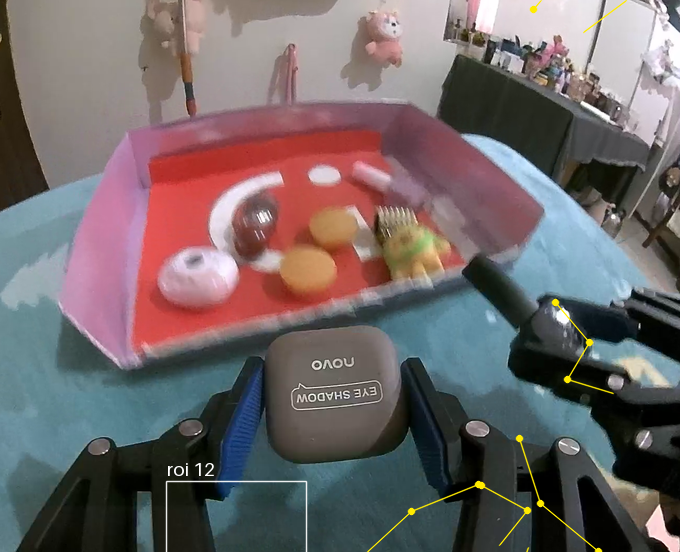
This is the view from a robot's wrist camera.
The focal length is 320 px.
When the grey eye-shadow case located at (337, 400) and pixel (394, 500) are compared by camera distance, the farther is pixel (394, 500).
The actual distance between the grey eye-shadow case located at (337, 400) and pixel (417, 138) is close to 0.32 m.
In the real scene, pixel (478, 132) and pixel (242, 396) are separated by 1.46 m, point to point.
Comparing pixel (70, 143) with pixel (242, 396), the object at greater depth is pixel (70, 143).
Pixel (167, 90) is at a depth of 0.90 m.
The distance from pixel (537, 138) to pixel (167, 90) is 1.36 m.
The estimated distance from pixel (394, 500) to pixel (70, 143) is 1.42 m.
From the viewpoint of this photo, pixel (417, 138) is 0.34 m away.
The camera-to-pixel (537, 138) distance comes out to 0.96 m.
